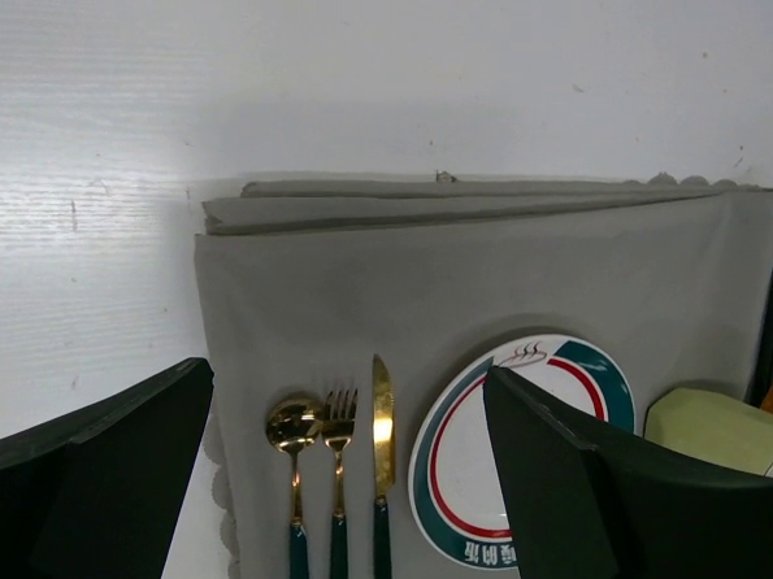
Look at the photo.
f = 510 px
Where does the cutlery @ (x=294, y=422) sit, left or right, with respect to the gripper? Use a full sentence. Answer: In the photo, the cutlery @ (x=294, y=422) is found to the left of the gripper.
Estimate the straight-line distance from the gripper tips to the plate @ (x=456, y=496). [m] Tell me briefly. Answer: The plate @ (x=456, y=496) lies roughly 0.291 metres from the fingertips.
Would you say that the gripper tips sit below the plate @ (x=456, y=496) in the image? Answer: No.
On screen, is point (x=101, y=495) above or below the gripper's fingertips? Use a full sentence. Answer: In the shot, point (x=101, y=495) is below the gripper's fingertips.
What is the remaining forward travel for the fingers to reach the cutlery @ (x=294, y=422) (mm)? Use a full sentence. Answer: The forward offset of the cutlery @ (x=294, y=422) from the gripper's fingertips along the gripper's pointing direction is 75 millimetres.
